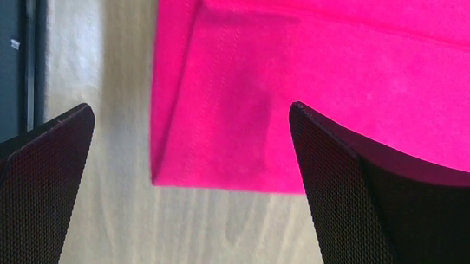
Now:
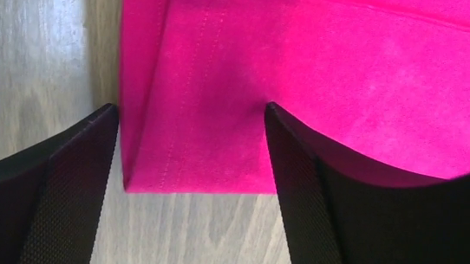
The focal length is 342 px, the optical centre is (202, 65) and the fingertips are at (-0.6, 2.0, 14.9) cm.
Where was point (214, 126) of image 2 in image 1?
[230, 128]
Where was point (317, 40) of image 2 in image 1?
[318, 53]
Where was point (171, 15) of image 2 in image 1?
[195, 31]
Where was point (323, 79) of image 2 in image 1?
[325, 88]
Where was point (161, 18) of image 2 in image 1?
[187, 33]
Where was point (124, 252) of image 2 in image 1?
[148, 247]
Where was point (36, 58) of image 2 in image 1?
[84, 67]
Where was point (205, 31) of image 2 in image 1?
[223, 45]
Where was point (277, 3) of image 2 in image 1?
[283, 22]
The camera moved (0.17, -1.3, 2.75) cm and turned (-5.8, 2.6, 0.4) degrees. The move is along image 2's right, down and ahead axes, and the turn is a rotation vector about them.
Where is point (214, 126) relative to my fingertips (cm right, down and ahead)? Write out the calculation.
Match in image 1: (230, 128)
Lens distortion: small
Corrected for the turn = (230, 128) rotated by (5.8, -2.6, -0.4) degrees = (214, 92)
Shift in y = 92 - 126 = -34 px
Pixels from centre = 92 - 65 = 27 px
Depth = (focal length * move down - pixels from centre * move ahead) / shift = (342 * (-1.3) - 27 * 2.75) / (-34) = (-444.6 - 74.25) / (-34) = -518.85 / (-34) = 15.3 cm
Right of the camera = (x - centre x) * depth / focal length = (214 - 202) * 15.3 / 342 = 0.5 cm
Down from the camera = (y - centre y) * depth / focal length = (126 - 65) * 15.3 / 342 = 2.7 cm
Offset = (right, down, depth) - fingertips = (0.5, 2.7, 15.3) - (-0.6, 2.0, 14.9) = (1.1, 0.7, 0.4) cm
Between the fingers? yes
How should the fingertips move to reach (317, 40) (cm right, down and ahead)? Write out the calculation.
Match in image 1: (318, 53)
Lens distortion: small
Corrected for the turn = (318, 53) rotated by (5.8, -2.6, -0.4) degrees = (302, 18)
Shift in y = 18 - 40 = -22 px
Pixels from centre = 18 - 65 = -47 px
Depth = (focal length * move down - pixels from centre * move ahead) / shift = (342 * (-1.3) - (-47) * 2.75) / (-22) = (-444.6 - (-129.25)) / (-22) = -315.35 / (-22) = 14.3 cm
Right of the camera = (x - centre x) * depth / focal length = (317 - 202) * 14.3 / 342 = 4.8 cm
Down from the camera = (y - centre y) * depth / focal length = (40 - 65) * 14.3 / 342 = -1.0 cm
Offset = (right, down, depth) - fingertips = (4.8, -1.0, 14.3) - (-0.6, 2.0, 14.9) = (5.4, -3.0, -0.6) cm
Between the fingers? no
